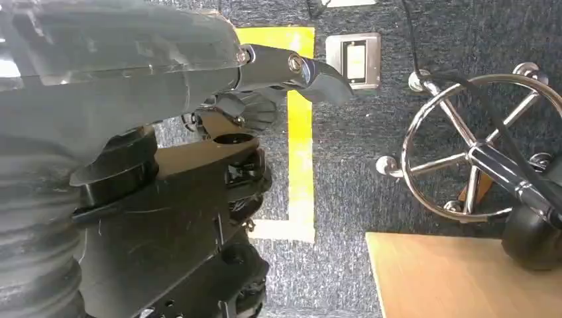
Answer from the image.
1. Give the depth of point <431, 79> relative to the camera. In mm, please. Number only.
464
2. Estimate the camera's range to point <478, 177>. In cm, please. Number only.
44
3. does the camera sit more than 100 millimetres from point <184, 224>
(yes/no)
yes
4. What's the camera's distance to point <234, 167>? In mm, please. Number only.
252
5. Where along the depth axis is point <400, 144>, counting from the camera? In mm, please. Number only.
505
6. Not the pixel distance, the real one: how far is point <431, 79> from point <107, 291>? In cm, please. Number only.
50
